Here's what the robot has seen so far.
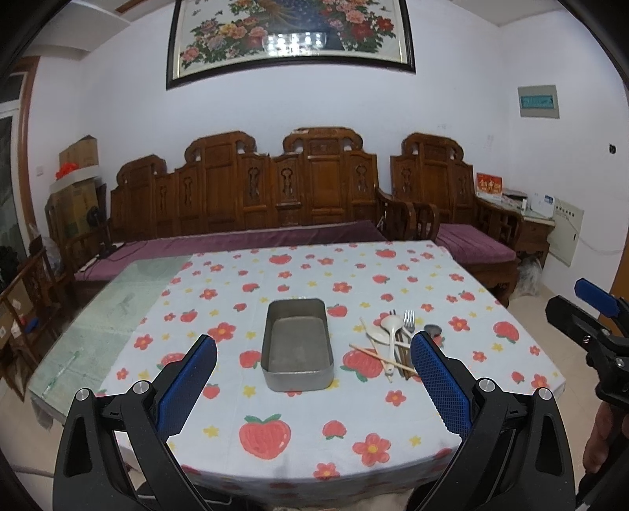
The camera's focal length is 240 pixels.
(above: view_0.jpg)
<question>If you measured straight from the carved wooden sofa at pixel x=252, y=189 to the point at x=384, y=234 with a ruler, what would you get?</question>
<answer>0.89 m</answer>
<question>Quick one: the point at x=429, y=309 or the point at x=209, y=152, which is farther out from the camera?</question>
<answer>The point at x=209, y=152</answer>
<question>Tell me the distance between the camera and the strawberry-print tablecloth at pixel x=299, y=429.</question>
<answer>0.31 m</answer>
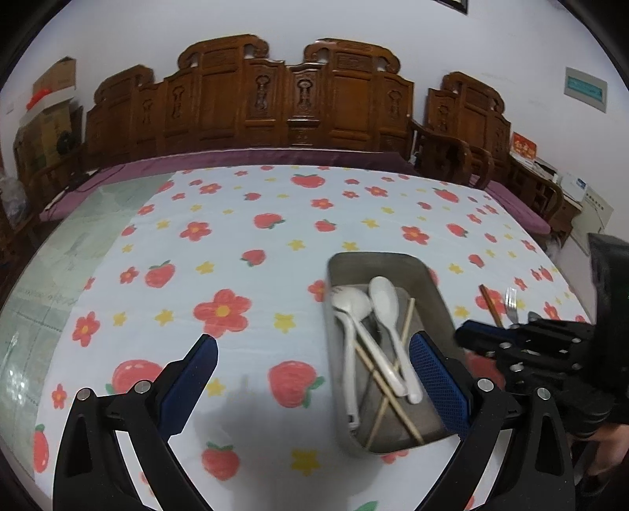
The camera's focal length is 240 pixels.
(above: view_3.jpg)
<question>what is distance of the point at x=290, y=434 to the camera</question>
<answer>0.17 m</answer>
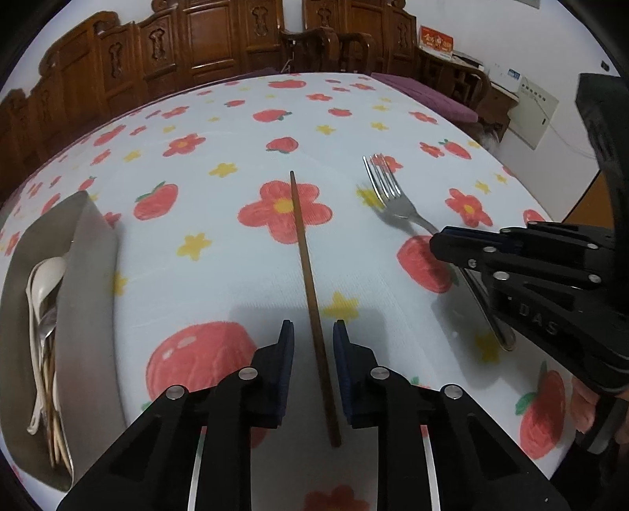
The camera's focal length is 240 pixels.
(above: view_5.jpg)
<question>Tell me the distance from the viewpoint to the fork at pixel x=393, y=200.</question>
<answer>0.17 m</answer>
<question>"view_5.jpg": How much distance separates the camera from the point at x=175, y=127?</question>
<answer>0.27 m</answer>
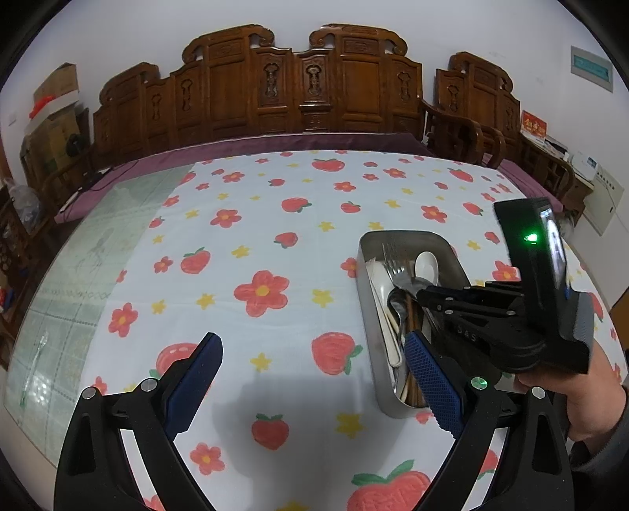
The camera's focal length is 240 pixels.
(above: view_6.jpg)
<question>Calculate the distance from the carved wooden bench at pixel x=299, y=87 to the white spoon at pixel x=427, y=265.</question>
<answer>1.18 m</answer>
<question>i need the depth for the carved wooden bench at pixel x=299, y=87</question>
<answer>0.99 m</answer>
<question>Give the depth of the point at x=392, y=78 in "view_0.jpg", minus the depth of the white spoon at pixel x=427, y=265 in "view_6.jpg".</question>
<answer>0.94 m</answer>
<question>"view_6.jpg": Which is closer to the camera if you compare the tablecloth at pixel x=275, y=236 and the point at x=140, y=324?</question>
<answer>The point at x=140, y=324</answer>
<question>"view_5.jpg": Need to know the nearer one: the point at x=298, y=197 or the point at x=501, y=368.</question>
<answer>The point at x=501, y=368</answer>
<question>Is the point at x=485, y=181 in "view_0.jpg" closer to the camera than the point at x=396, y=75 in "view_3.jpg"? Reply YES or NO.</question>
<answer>NO</answer>
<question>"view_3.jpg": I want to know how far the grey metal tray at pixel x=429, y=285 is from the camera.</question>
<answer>0.26 m</answer>
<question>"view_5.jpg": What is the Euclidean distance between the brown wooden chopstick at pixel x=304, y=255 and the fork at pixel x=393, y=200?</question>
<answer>0.08 m</answer>
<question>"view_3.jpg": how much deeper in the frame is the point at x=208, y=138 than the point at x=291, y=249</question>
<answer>0.72 m</answer>
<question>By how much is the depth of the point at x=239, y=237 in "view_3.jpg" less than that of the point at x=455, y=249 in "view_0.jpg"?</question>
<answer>0.72 m</answer>
